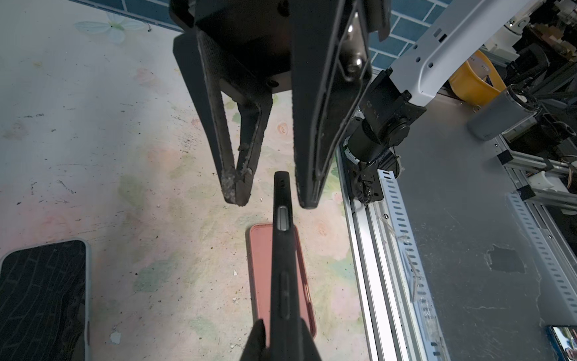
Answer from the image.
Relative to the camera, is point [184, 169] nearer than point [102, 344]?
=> No
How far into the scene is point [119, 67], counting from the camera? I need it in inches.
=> 16 in
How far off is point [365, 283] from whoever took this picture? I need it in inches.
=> 14 in
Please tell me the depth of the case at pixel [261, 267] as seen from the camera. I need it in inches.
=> 12 in
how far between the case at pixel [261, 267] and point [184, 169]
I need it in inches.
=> 7 in
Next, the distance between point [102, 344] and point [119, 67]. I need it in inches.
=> 16 in
